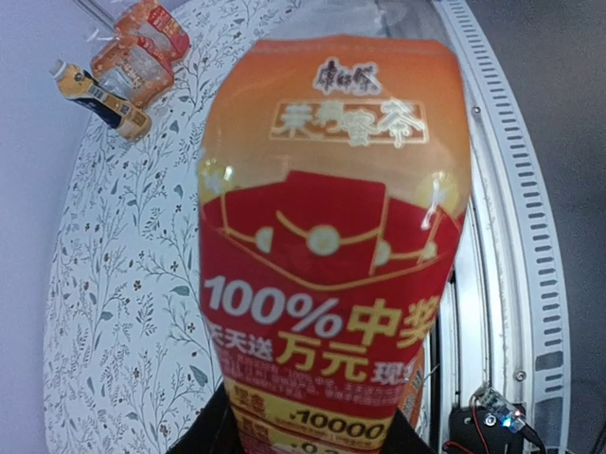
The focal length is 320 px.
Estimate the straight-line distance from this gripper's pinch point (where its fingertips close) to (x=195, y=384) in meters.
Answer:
0.313

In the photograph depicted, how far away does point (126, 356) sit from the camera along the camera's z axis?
39.7 centimetres

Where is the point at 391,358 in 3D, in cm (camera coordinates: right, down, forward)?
(1.5, 2.3, 4.9)

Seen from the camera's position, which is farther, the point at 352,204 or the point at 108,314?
the point at 108,314

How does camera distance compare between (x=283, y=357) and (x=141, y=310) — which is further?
(x=141, y=310)

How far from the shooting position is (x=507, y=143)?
0.286 metres

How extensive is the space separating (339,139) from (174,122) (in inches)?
20.88

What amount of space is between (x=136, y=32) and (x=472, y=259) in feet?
2.024

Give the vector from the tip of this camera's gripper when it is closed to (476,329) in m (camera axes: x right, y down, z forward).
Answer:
(0.159, 0.045, 0.157)

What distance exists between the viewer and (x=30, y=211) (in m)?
0.537

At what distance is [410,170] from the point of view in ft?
0.143

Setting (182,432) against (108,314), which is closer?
(182,432)

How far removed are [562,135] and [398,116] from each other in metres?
0.357

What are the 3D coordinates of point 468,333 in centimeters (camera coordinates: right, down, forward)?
(15.2, 10.0, 25.3)

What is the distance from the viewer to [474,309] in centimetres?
25.7

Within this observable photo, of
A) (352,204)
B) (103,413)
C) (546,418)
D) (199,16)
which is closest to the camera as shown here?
(352,204)

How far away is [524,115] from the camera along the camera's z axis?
0.286m

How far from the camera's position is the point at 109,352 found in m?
0.412

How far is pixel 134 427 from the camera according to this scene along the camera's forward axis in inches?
14.02

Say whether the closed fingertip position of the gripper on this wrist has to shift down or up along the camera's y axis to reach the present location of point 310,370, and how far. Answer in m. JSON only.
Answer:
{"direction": "up", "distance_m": 0.026}

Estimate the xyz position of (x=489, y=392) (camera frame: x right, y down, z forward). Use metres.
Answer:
(0.165, 0.148, 0.221)

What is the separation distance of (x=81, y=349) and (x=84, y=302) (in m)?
0.084

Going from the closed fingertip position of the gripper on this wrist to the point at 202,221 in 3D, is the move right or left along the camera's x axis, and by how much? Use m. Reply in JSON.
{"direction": "left", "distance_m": 0.017}

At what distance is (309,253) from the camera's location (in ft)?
0.158

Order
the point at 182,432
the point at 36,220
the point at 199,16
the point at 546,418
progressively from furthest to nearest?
the point at 199,16 → the point at 36,220 → the point at 182,432 → the point at 546,418

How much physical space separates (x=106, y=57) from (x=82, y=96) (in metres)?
0.104

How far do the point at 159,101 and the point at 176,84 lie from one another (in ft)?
0.152
